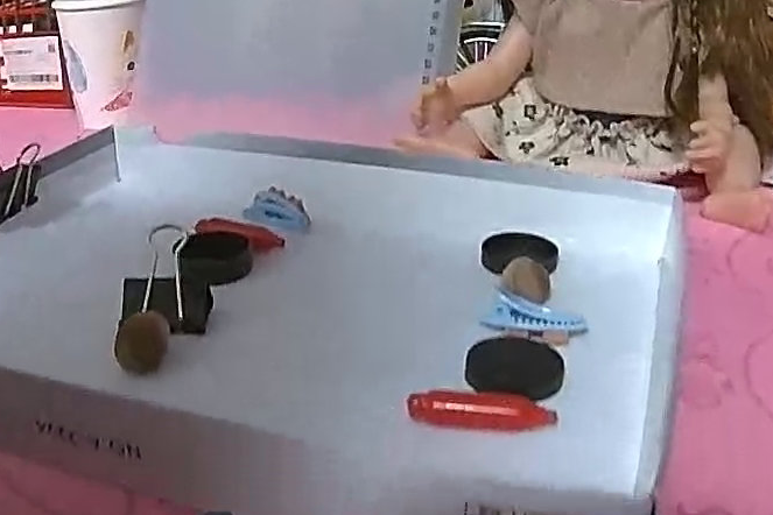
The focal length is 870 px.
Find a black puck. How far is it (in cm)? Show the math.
Location: (503, 365)
Opposite edges: (467, 358), (563, 376)
Apparent span = √((563 - 467)² + (376 - 358)²) = 98 px
True span ≈ 3.3 cm
Depth = focal length · true span / apparent span = 870 · 3.3 / 98 = 29.3 cm
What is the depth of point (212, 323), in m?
0.320
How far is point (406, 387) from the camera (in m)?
0.290
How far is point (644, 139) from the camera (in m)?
0.490
